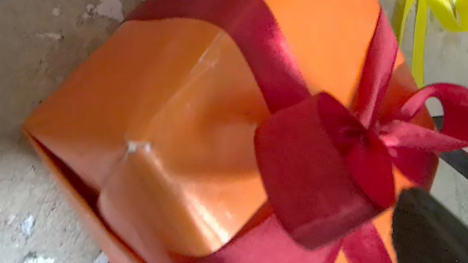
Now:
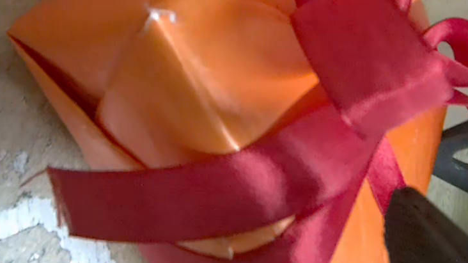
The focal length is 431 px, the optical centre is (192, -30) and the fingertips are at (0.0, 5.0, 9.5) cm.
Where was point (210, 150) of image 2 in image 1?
[187, 252]
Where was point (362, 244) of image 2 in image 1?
out of view
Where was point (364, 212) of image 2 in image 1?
out of view
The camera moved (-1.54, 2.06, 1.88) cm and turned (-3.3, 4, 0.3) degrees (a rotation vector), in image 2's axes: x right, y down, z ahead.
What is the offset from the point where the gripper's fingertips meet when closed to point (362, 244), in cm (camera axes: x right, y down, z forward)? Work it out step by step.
Same point in image 1: out of view, so can't triangulate
Depth by eye ≈ 12.9 cm
Right of the camera ≈ 5.1 cm
Down from the camera ≈ 7.7 cm
From the fingertips = (right, down, depth) - fingertips = (5.1, 7.7, 12.9) - (0.0, 5.0, 9.5) = (5.1, 2.7, 3.4) cm
Is that point where the fingertips would close? no
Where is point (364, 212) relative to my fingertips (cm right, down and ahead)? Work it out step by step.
Same point in image 1: out of view, so can't triangulate
Depth by eye ≈ 13.3 cm
Right of the camera ≈ 5.3 cm
Down from the camera ≈ 7.0 cm
From the fingertips = (right, down, depth) - fingertips = (5.3, 7.0, 13.3) - (0.0, 5.0, 9.5) = (5.3, 2.0, 3.8) cm
Is that point where the fingertips would close? no
